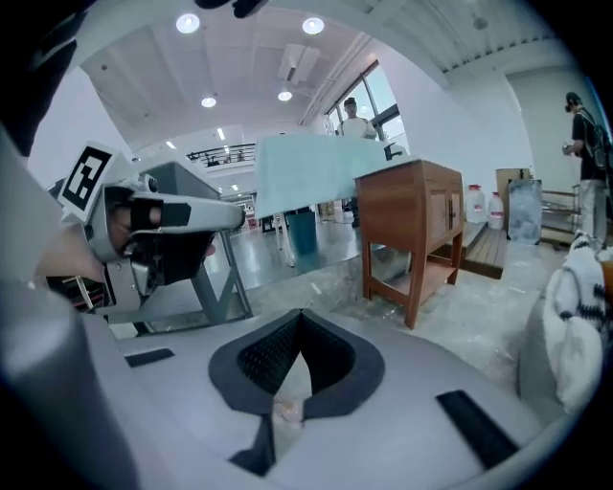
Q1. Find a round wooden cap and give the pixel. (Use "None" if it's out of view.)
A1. None

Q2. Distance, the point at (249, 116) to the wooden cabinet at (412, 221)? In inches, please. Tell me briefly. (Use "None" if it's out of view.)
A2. Straight line: 285.7 inches.

